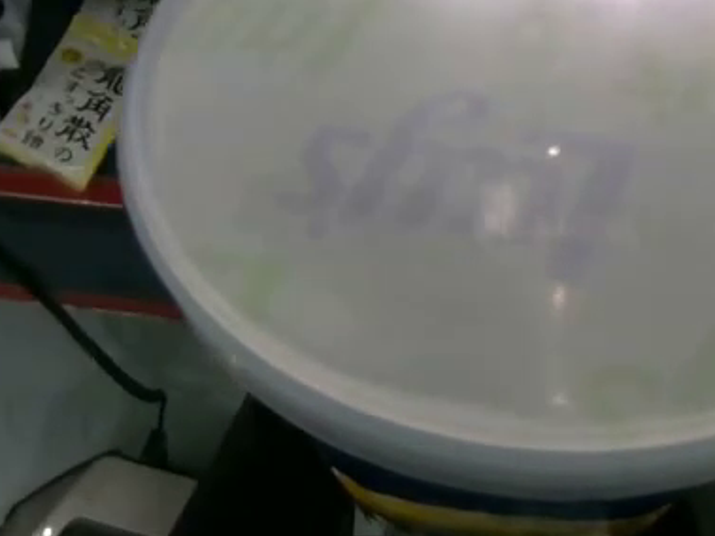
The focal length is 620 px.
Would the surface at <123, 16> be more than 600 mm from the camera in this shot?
yes
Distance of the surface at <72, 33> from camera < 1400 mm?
yes
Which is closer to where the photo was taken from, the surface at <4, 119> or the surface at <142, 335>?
the surface at <4, 119>
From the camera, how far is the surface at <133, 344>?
1168 mm
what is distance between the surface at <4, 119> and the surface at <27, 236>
460 mm
